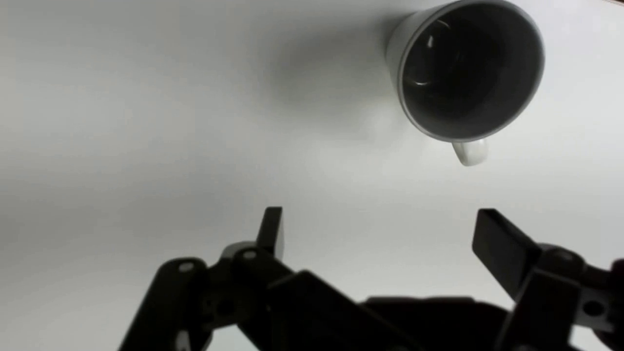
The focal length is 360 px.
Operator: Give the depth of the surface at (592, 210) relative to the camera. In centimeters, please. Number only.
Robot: 37.7
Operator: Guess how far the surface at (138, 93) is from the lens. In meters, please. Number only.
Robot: 0.355
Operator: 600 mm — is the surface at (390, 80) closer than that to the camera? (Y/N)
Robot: Y
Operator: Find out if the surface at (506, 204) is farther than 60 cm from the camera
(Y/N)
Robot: N
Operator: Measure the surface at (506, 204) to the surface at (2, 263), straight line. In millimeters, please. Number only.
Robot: 624
